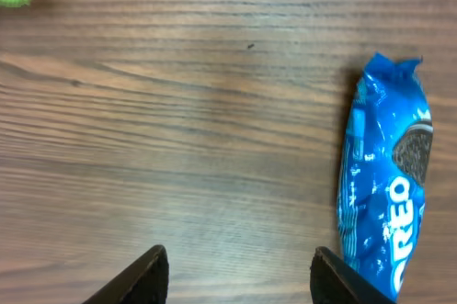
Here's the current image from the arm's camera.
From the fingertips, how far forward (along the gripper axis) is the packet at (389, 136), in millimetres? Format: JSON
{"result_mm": 97}
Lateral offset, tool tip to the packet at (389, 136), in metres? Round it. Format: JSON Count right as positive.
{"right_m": 0.09}
